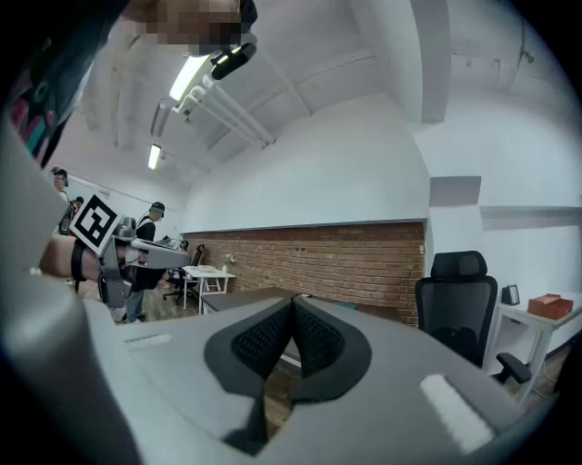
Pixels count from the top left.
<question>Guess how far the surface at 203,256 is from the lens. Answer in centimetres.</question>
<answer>Maybe 260.7 centimetres.</answer>
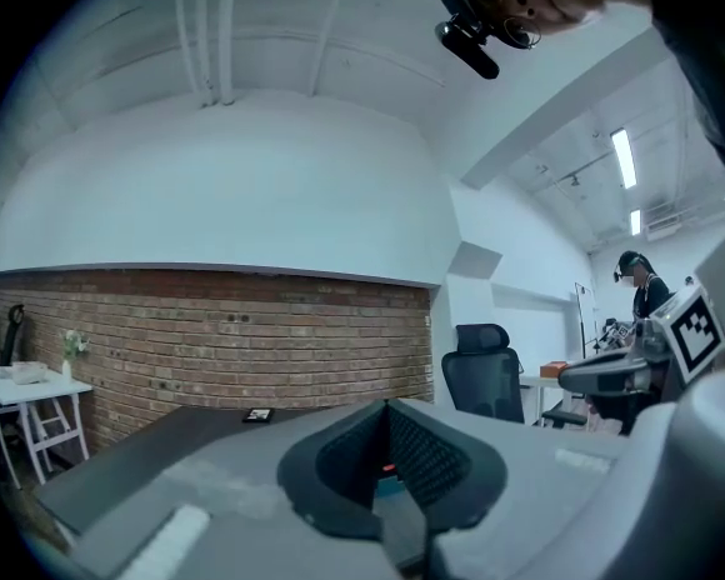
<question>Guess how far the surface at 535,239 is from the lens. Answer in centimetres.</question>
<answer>Maybe 163.4 centimetres.</answer>
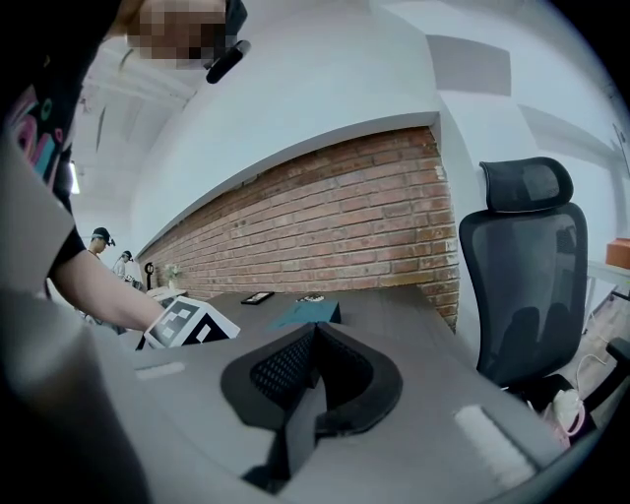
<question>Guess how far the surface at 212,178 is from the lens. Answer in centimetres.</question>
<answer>Maybe 72.2 centimetres.</answer>
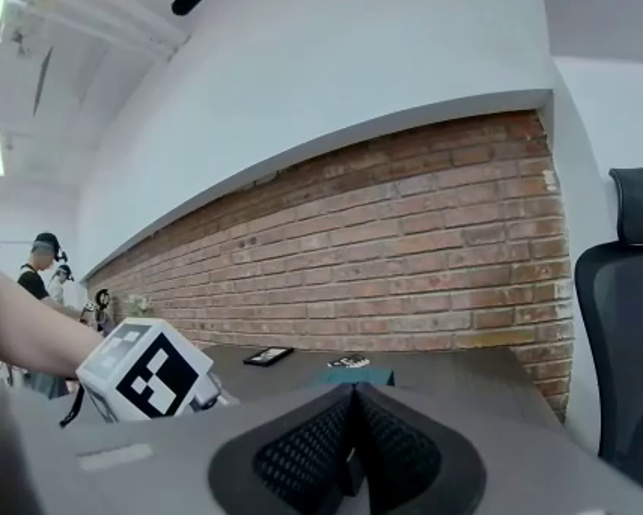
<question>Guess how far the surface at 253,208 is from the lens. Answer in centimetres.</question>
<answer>Maybe 91.5 centimetres.</answer>
